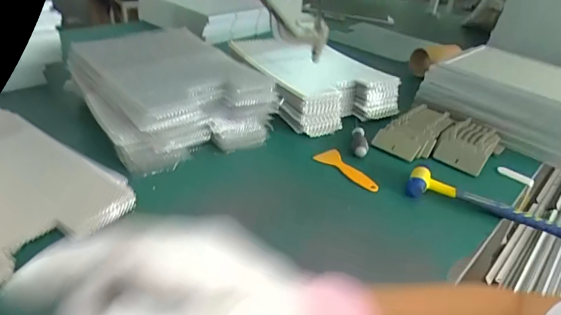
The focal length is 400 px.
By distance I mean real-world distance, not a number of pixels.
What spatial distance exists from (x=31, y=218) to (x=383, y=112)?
0.684 meters

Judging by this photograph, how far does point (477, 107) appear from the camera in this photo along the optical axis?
815 mm

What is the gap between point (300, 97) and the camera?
753mm

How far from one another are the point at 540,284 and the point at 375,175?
36.5 cm

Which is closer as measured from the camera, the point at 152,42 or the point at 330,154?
the point at 330,154

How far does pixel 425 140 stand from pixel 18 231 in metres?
0.726

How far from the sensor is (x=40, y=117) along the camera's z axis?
34.66 inches

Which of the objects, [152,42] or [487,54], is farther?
[487,54]

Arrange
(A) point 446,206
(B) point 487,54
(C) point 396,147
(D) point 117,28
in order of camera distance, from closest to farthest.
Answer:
1. (A) point 446,206
2. (C) point 396,147
3. (D) point 117,28
4. (B) point 487,54

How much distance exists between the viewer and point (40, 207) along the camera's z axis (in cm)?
63.7

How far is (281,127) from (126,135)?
290 millimetres

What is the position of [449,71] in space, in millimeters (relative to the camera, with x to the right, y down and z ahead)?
(365, -186, 865)

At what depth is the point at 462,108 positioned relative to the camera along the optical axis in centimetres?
83.7

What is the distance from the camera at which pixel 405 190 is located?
2.139ft

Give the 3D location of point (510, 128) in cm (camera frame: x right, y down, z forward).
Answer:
(46.3, -5.8, 80.7)

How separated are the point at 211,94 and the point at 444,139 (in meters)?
0.443

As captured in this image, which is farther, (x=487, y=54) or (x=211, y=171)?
(x=487, y=54)

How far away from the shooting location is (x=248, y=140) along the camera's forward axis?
2.362 feet

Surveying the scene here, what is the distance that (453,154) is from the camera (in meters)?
0.745

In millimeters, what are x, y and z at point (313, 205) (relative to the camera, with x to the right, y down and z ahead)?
(62, 91, 751)

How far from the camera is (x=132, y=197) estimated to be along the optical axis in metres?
0.543

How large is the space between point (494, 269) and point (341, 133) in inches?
14.47

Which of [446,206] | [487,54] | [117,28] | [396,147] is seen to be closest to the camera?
[446,206]
